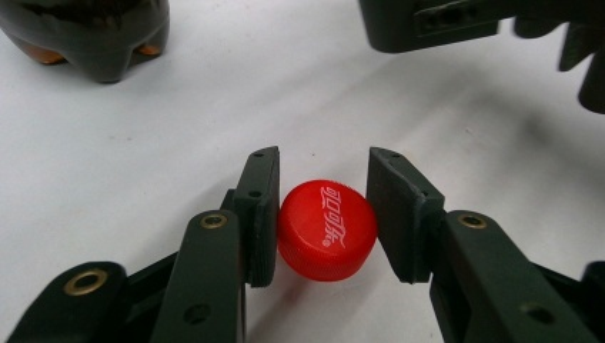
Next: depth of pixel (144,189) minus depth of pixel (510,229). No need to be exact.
-3 centimeters
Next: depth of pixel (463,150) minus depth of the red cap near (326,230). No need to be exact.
8 centimeters
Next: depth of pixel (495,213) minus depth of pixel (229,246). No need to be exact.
9 centimeters
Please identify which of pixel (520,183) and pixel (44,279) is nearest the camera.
pixel (44,279)
